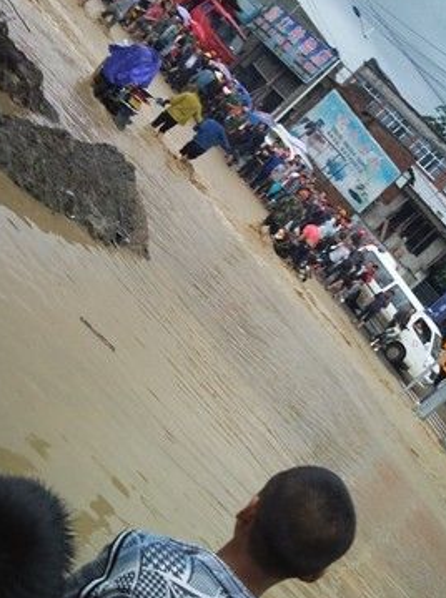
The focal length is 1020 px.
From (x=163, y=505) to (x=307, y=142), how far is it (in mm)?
40158

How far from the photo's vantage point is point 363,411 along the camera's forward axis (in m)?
15.5

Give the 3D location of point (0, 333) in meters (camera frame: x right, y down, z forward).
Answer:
(-1.39, 0.21, 6.53)

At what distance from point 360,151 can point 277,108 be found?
7109 millimetres

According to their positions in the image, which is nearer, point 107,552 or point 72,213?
point 107,552

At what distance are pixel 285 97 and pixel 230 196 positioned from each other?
3031cm

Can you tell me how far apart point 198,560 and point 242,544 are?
10.3 inches

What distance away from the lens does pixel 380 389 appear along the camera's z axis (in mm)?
19036

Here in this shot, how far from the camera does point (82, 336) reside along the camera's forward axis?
7.58m

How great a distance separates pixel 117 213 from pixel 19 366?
4.78 m

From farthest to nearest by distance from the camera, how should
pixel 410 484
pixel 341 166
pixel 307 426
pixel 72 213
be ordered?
pixel 341 166, pixel 410 484, pixel 307 426, pixel 72 213

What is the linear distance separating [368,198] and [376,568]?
3636cm

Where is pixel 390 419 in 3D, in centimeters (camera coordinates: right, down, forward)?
(279, 201, 1697)

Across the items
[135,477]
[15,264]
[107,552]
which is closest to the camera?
[107,552]

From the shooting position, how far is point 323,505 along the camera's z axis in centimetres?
257

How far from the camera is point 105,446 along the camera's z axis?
6.33m

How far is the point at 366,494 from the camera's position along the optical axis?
11.8m

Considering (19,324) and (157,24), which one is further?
(157,24)

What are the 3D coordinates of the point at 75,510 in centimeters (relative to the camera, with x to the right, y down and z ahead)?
(-74, 107, 527)

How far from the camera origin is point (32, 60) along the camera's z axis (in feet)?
40.9

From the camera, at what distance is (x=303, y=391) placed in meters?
13.0

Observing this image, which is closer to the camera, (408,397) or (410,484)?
(410,484)

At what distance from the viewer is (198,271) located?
12.6 metres
